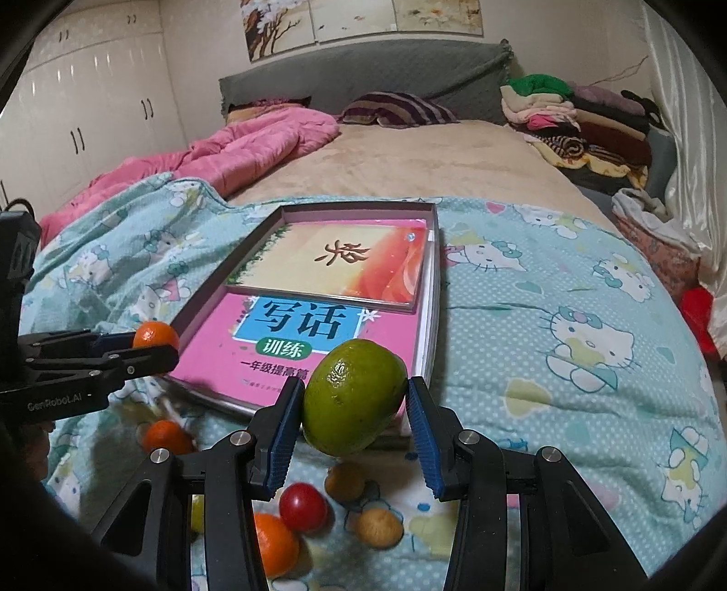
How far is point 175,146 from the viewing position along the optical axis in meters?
2.050

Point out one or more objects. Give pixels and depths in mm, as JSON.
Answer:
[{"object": "green citrus fruit", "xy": [354, 396], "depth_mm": 100}]

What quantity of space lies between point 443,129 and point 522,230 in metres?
0.995

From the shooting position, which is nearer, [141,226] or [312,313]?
[312,313]

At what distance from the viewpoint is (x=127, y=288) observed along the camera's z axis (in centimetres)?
32.6

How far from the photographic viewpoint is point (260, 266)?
30.9 cm

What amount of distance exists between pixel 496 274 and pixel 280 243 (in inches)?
10.13

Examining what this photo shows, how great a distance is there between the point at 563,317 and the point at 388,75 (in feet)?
6.292

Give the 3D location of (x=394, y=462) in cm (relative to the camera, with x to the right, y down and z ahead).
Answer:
(1.8, 9.1, 13.5)

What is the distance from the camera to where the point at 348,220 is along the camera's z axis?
0.384 m

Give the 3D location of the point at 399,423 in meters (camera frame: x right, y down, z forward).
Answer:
(0.019, 0.067, 0.137)

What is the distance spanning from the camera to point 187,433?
15.8 centimetres

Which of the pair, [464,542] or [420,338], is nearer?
[464,542]

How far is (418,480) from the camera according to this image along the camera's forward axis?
0.128 m

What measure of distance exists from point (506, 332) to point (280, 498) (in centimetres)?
19.9

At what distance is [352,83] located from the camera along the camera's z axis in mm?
1518

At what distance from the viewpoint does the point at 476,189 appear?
470mm
